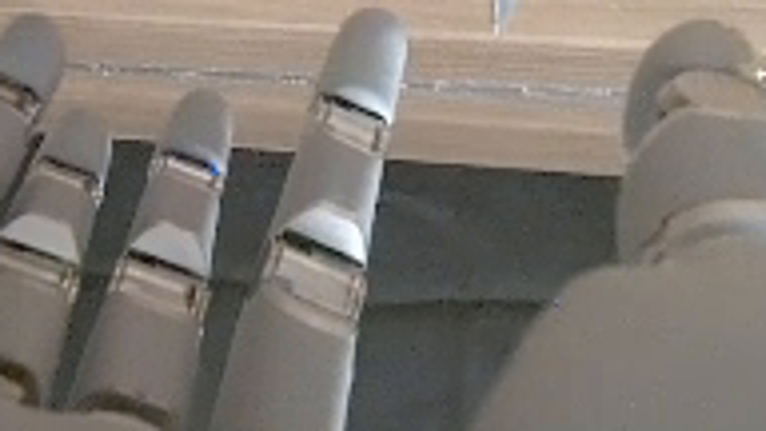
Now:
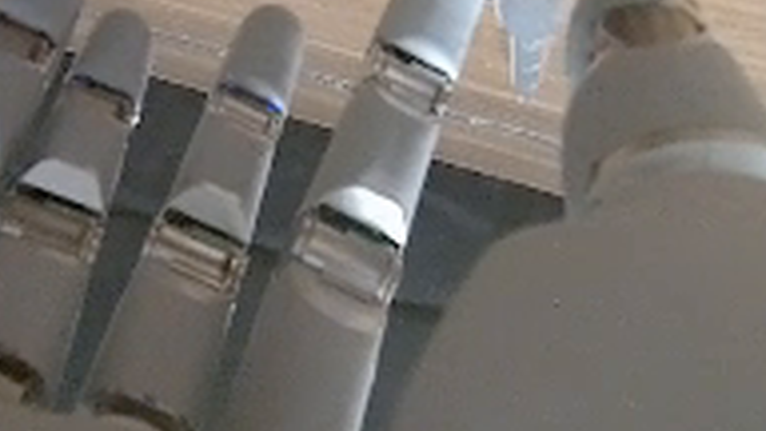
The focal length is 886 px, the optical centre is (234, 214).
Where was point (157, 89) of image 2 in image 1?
[118, 152]
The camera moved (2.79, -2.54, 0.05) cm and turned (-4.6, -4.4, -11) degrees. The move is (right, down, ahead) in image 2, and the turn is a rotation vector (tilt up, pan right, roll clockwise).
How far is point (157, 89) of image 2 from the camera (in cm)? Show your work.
In image 1: (118, 152)
Lens distortion: small, but non-square pixels can throw off triangulation
Depth by eye ≈ 70.5 cm
